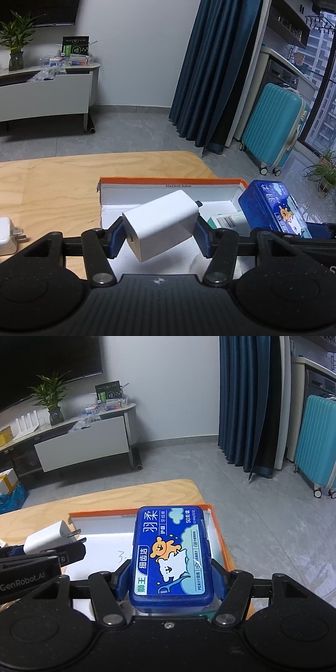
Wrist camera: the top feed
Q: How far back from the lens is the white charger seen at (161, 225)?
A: ~11.2 cm
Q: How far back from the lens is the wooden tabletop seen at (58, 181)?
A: ~26.7 cm
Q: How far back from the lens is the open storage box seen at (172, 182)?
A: ~25.8 cm
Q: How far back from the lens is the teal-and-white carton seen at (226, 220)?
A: ~23.1 cm
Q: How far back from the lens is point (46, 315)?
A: ~3.7 cm
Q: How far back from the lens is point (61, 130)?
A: ~109.9 cm
